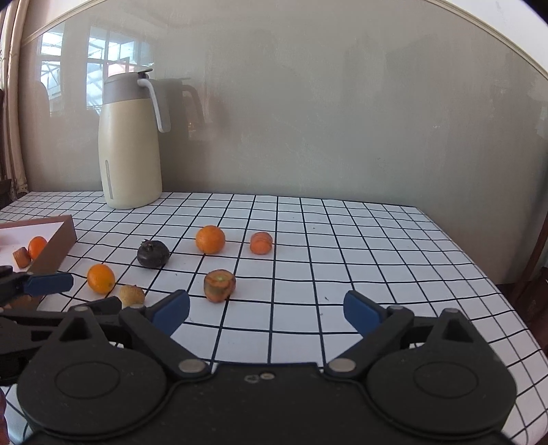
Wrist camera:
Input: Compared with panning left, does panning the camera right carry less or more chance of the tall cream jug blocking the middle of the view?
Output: less
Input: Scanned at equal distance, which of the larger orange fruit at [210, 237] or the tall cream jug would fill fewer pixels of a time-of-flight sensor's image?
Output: the larger orange fruit
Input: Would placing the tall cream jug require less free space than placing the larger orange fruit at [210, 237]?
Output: no
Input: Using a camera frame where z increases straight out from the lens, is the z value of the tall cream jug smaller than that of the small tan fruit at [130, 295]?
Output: no
